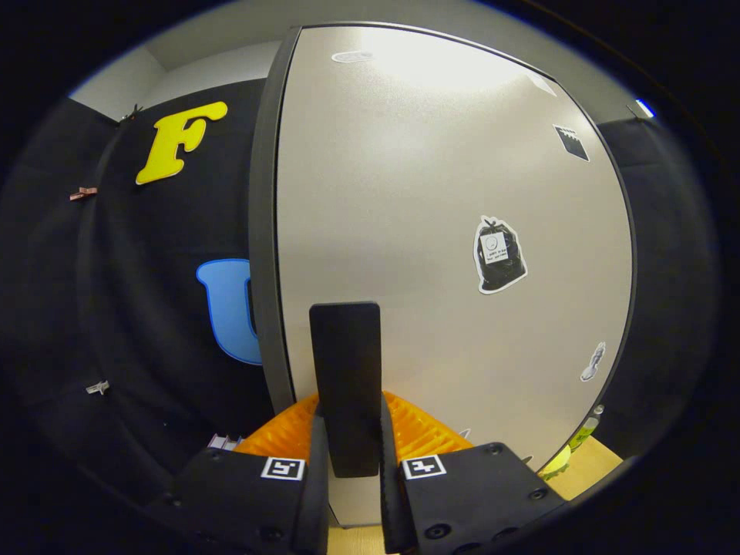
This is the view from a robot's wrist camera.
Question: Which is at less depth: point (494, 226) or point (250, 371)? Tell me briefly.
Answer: Point (494, 226).

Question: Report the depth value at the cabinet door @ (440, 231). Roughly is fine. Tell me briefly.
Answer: About 5 inches.

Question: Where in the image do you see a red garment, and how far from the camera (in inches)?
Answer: I'd need a view that shows the red garment, and this one doesn't.

